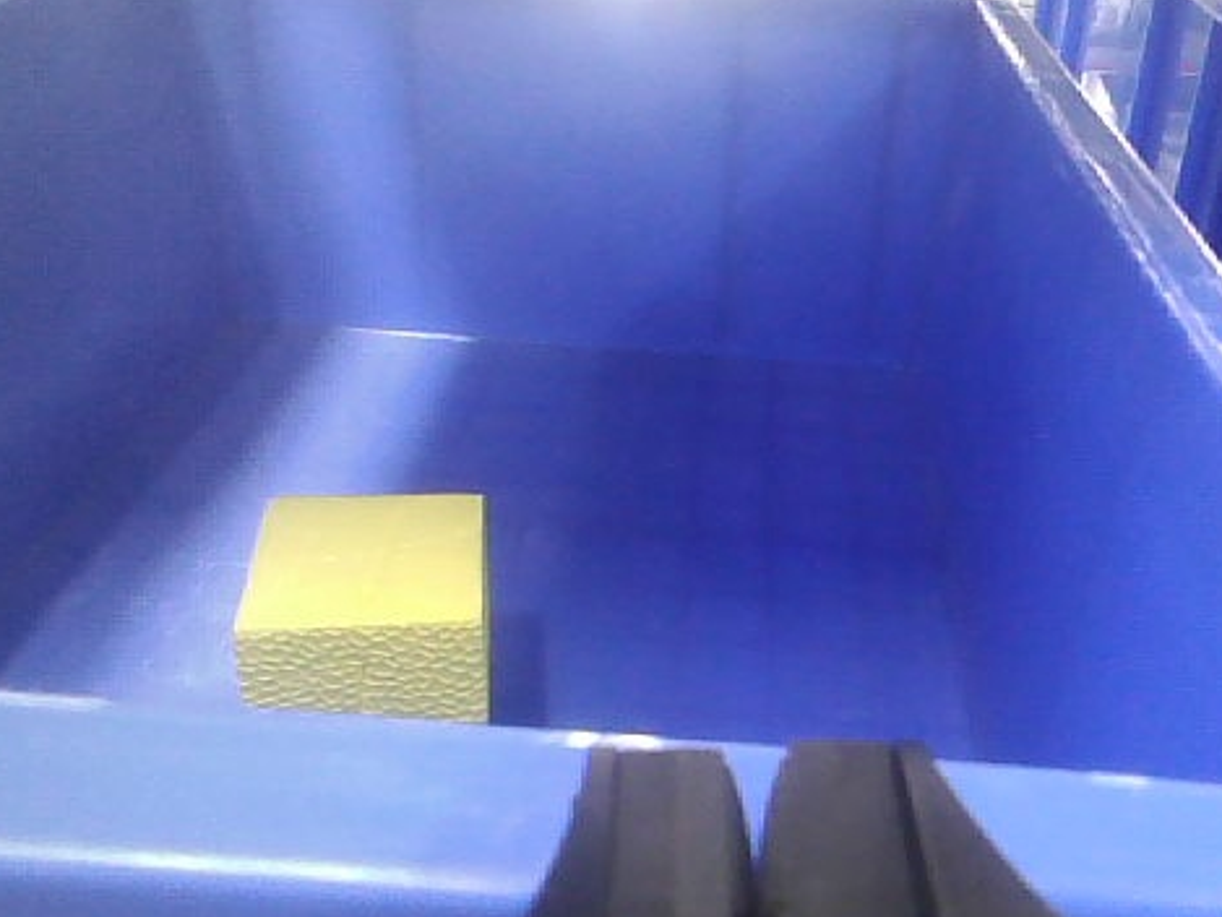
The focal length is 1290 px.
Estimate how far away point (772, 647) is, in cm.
41.0
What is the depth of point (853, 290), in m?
0.557
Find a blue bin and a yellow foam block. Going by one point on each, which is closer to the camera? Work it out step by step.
Blue bin: pixel (1152, 803), depth ≈ 15.6 cm
Yellow foam block: pixel (368, 605), depth ≈ 31.3 cm
Depths: 15.6 < 31.3
Answer: blue bin
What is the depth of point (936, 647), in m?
0.414
